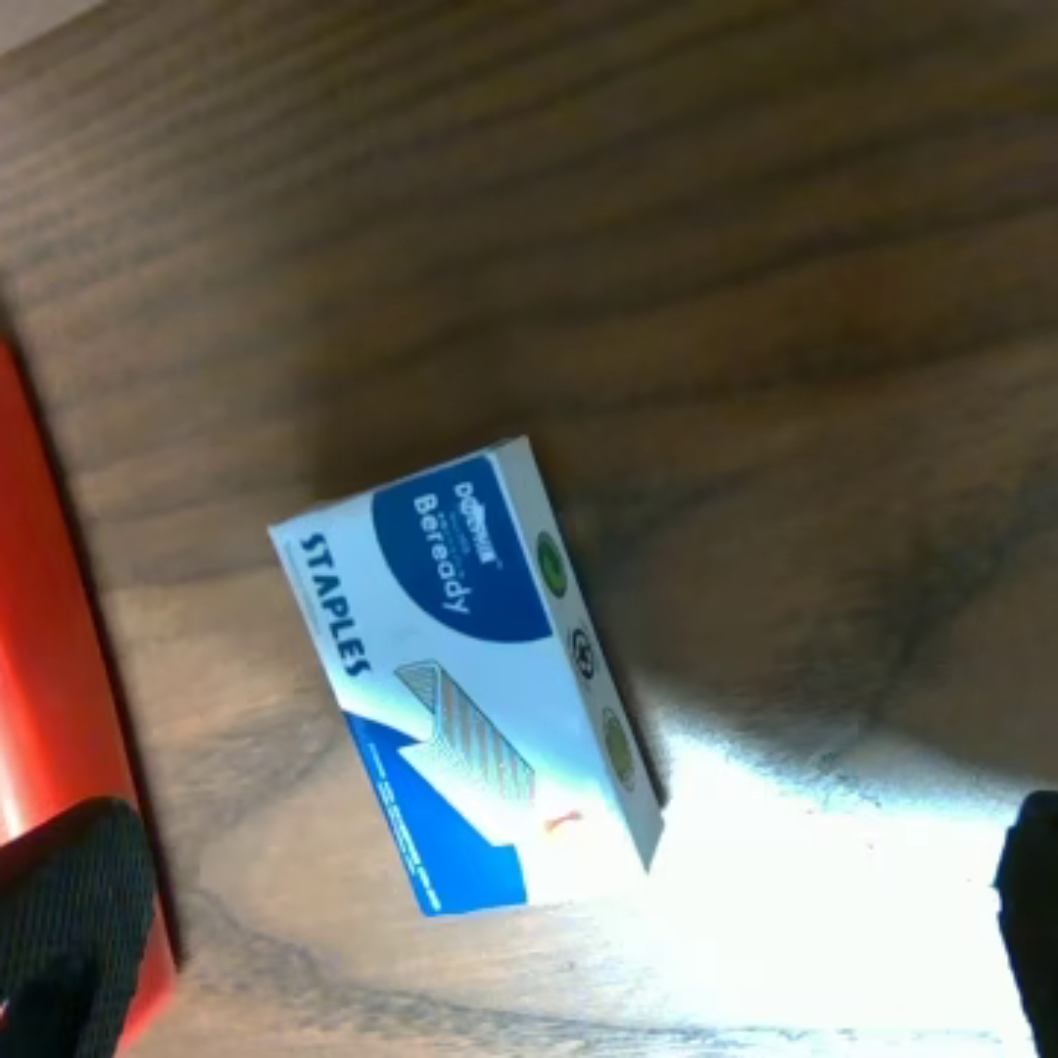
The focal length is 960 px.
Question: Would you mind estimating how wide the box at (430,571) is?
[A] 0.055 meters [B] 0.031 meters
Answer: B

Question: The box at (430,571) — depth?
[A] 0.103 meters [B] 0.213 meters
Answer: A

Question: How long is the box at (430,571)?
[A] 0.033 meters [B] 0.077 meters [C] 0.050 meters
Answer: C

